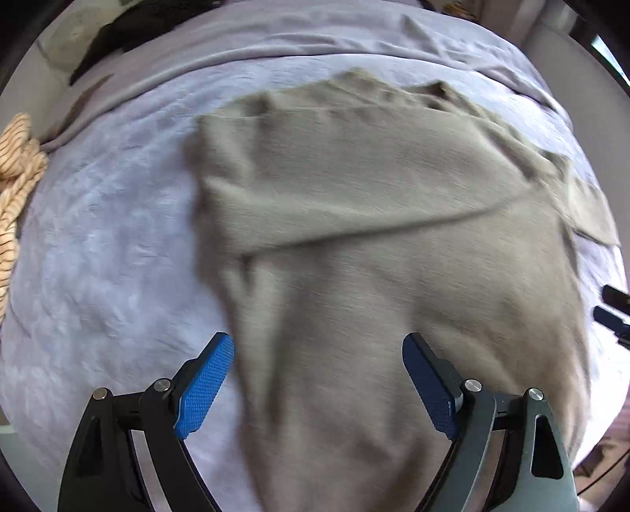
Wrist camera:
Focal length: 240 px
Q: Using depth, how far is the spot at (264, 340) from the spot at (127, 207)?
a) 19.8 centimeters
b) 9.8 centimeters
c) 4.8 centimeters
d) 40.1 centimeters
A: a)
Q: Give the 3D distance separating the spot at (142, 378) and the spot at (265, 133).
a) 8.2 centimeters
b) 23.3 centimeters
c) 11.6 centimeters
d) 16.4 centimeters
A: b)
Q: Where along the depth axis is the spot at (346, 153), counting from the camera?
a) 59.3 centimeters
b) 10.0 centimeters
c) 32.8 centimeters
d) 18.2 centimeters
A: d)
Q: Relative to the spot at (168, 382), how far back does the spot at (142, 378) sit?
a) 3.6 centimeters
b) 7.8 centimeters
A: b)
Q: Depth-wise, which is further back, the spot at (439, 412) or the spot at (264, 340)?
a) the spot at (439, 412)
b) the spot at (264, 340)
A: b)
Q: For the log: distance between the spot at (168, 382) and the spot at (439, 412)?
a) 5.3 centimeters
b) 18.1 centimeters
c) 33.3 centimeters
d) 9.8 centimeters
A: d)
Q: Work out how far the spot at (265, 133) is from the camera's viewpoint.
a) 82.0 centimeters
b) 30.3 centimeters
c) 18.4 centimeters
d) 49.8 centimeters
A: c)
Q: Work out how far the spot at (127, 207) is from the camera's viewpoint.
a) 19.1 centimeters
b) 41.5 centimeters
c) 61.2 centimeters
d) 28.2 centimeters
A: a)
